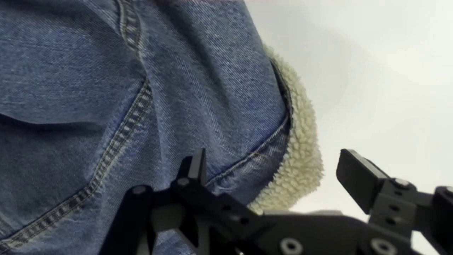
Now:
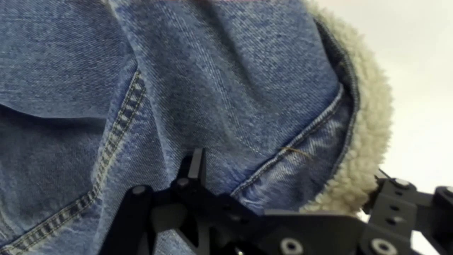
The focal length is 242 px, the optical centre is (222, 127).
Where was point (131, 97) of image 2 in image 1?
[134, 113]
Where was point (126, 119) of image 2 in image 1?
[128, 129]
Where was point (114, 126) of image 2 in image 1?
[116, 134]
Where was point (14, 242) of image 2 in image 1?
[13, 236]
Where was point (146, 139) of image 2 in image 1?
[145, 144]
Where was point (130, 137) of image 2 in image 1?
[132, 143]
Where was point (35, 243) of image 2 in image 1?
[35, 235]
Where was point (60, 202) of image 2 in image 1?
[57, 198]
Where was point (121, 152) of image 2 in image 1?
[123, 155]
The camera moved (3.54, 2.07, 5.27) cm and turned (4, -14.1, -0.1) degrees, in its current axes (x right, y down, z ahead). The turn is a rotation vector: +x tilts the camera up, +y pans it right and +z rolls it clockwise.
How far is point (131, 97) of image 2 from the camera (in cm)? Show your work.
Same point in image 1: (134, 113)
Lens distortion: small
Corrected for the turn = (134, 113) rotated by (-4, 14.1, 0.1) degrees = (197, 130)
Disparity in x = 197 − 131 = 66 px
Pixels from centre = 197 − 222 = -25 px
Depth = (focal length × move right − pixels from centre × move ahead) ÷ disparity = (242 × 3.54 − (-25) × 5.27) ÷ 66 = (856.68 − (-131.75)) ÷ 66 = 988.43 ÷ 66 = 15.0 cm
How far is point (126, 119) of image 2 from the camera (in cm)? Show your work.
Same point in image 1: (128, 129)
Lens distortion: small
Corrected for the turn = (128, 129) rotated by (-4, 14.1, 0.1) degrees = (192, 145)
Disparity in x = 192 − 126 = 66 px
Pixels from centre = 192 − 222 = -30 px
Depth = (focal length × move right − pixels from centre × move ahead) ÷ disparity = (242 × 3.54 − (-30) × 5.27) ÷ 66 = (856.68 − (-158.1)) ÷ 66 = 1014.78 ÷ 66 = 15.4 cm
